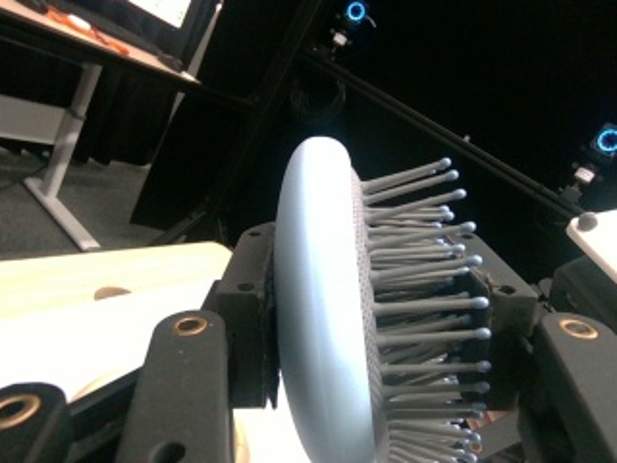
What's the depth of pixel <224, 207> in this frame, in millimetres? 1545 mm from the camera.
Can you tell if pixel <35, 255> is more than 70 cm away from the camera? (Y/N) Y.
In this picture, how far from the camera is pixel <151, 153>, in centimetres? Around 238.2 cm.
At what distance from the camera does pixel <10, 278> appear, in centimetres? 41.0 cm, roughly.
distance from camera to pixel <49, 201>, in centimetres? Approximately 165.1 cm.
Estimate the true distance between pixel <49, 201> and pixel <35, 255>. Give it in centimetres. About 31.6 cm apart.
